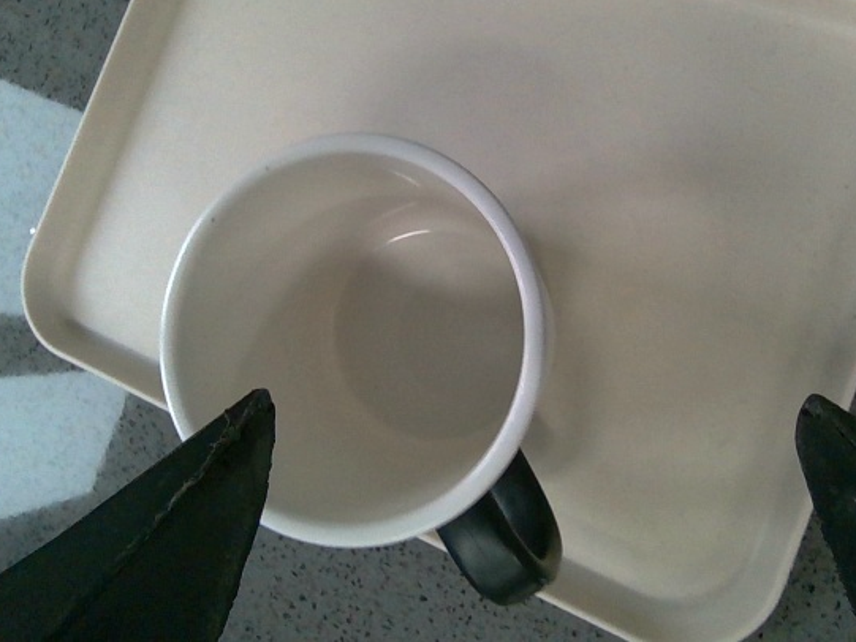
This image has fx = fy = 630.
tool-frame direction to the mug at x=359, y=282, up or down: Down.
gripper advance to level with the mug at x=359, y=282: 5 inches.
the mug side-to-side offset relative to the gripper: Left by 2 inches.
